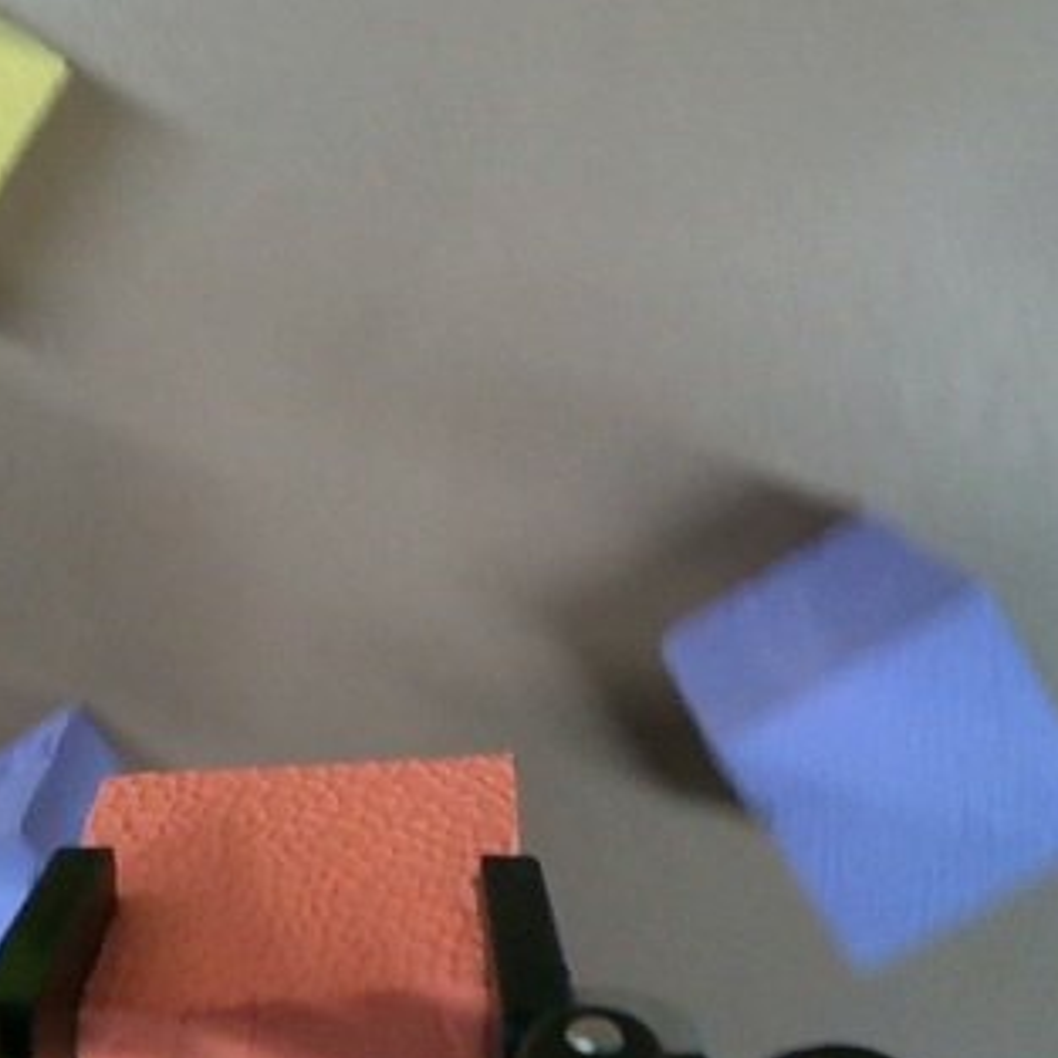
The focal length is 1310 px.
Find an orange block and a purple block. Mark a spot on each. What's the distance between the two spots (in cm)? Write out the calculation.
Orange block: pixel (285, 1015), depth ~ 13.8 cm
Purple block: pixel (873, 708), depth ~ 25.1 cm
Difference across the image ~ 10.6 cm
Depth difference = 25.1 - 13.8 = 11.3 cm
Total distance = sqrt(difference across the image**2 + depth difference**2) = sqrt(10.6**2 + 11.3**2) = 15.5 cm
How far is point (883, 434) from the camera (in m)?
0.298
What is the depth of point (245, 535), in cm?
30.4
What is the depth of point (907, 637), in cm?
24.8
